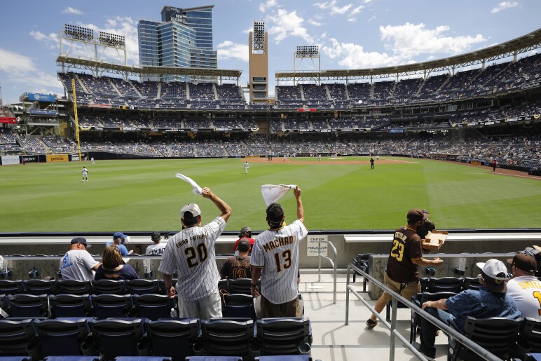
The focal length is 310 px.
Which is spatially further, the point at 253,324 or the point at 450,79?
the point at 450,79

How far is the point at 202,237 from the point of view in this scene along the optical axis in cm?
381

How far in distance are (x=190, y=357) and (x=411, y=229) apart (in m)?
3.81

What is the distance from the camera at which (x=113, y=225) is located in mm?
13336

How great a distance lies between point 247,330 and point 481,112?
76.4m

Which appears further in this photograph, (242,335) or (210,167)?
(210,167)

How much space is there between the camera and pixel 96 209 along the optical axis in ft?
54.1

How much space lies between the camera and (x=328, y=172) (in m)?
33.8

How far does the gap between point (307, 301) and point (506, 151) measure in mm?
53262

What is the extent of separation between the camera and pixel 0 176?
33.5m

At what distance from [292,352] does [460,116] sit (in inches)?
3058

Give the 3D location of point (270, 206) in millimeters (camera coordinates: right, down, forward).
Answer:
(5, 328, 3889)

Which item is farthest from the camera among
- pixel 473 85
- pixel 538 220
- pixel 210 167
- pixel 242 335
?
pixel 473 85

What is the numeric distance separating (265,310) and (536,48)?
7584cm

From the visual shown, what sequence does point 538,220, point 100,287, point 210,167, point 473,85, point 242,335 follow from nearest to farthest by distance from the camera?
point 242,335 < point 100,287 < point 538,220 < point 210,167 < point 473,85

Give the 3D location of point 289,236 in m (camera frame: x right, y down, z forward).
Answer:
(0.25, 0.72, 3.93)

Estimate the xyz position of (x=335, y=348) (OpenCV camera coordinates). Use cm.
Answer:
(93, 242, 441)

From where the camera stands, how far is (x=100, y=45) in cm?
7950

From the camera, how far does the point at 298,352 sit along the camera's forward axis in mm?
3506

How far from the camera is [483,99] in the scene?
6622 cm

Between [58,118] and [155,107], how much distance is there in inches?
882

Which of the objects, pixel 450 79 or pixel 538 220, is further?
pixel 450 79

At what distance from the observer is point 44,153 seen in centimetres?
5911
